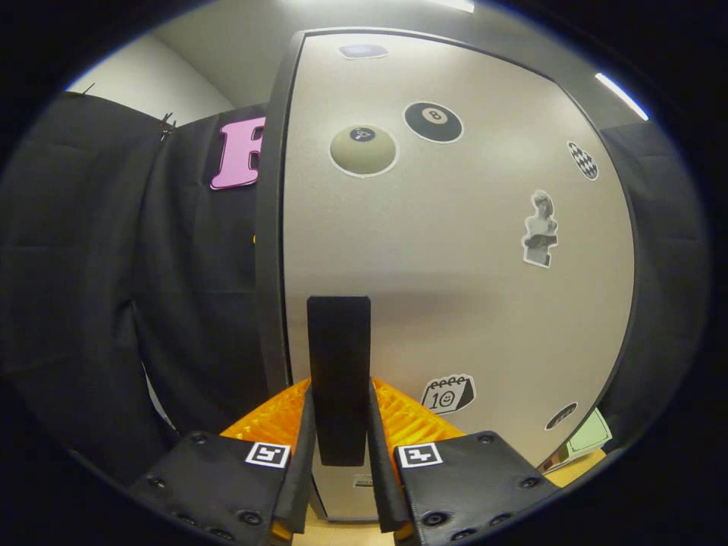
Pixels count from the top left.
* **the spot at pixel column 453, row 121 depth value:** 13.9 cm
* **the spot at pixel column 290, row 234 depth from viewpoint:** 13.7 cm
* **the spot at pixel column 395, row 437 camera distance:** 7.4 cm
